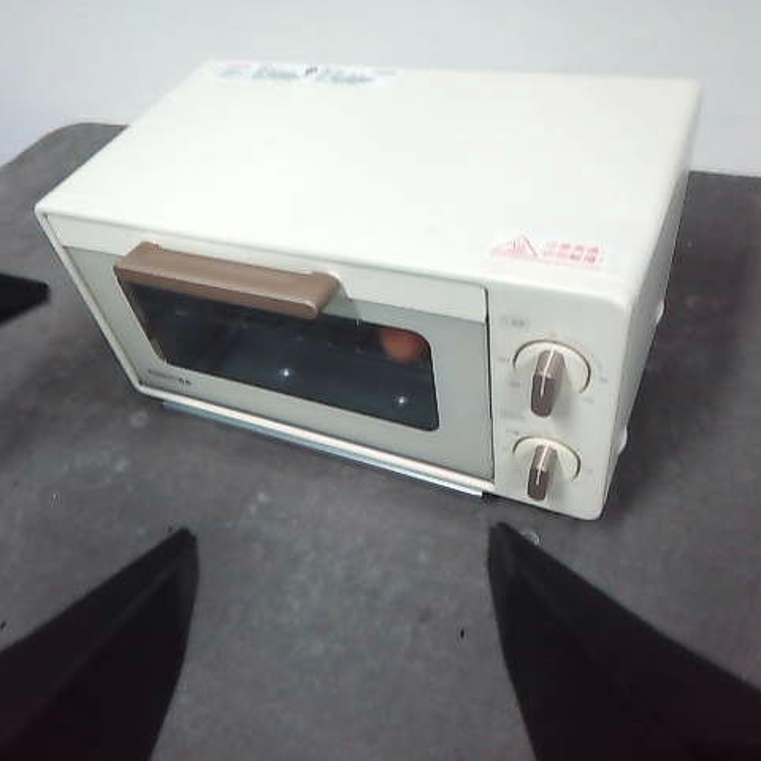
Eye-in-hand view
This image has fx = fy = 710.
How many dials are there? two dials
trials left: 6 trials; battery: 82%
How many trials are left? 6 trials
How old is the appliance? I can't tell its age from the photo.
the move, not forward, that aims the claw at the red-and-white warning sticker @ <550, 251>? 0.098 m to the right / 0.006 m up.
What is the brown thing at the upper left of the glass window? a door handle
